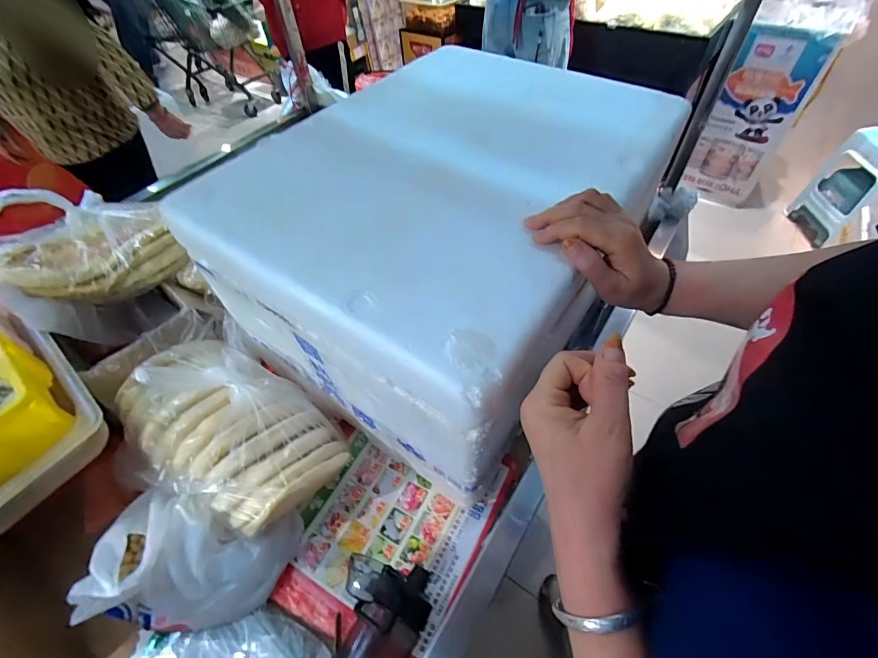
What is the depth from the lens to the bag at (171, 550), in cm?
48.5
